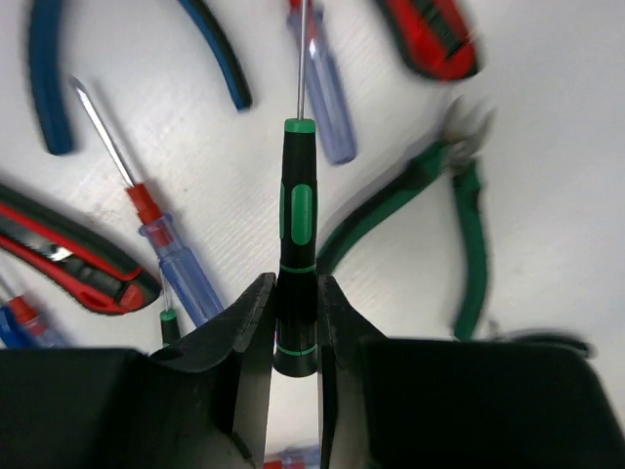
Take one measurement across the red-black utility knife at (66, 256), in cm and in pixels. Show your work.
Physical span: about 3.6 cm
Edge pixels: (51, 278), (87, 228)
Span in the image = sqrt((87 - 51)^2 + (278 - 228)^2) = 62 px
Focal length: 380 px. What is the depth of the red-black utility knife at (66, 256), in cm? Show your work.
Distance = focal length * physical span / span in the image = 380 * 3.6 / 62 = 22.1 cm
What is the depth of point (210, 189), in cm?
23.4
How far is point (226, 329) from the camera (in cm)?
8.9
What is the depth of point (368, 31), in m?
0.22
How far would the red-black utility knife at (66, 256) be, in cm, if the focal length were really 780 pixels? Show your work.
Distance = focal length * physical span / span in the image = 780 * 3.6 / 62 = 45.3 cm
